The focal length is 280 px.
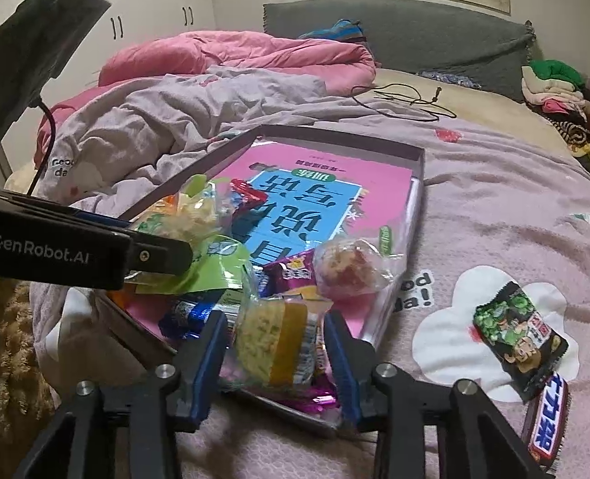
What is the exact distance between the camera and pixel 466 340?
146mm

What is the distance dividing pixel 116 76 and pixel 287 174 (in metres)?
0.73

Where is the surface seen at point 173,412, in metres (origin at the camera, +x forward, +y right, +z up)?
(0.059, -0.032, -0.046)

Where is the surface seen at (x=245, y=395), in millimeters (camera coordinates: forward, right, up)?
(111, -22, -71)

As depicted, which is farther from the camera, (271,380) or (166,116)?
(166,116)

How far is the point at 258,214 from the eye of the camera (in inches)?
9.87

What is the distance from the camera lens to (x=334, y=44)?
2.799 ft

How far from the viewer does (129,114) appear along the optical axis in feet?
1.16

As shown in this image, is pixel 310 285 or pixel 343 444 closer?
pixel 343 444

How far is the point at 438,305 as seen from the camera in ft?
0.55

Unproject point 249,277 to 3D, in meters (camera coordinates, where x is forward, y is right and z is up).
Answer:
(0.146, -0.024, -0.020)

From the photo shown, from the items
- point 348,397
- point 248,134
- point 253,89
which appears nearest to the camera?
point 348,397

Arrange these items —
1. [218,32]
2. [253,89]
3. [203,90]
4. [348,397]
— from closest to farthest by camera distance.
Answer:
1. [348,397]
2. [203,90]
3. [253,89]
4. [218,32]

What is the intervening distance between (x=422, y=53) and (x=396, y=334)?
2094 millimetres

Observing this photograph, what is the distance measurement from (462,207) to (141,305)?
0.30 metres

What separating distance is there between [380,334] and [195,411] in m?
0.10

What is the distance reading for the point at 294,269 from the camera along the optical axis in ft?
0.50

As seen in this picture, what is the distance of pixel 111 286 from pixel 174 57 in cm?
86.0

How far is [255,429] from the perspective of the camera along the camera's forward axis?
115 millimetres

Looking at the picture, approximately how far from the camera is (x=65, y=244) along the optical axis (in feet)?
0.21

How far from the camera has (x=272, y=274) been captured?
6.08 inches

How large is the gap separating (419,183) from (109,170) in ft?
1.35

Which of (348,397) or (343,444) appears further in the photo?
(343,444)
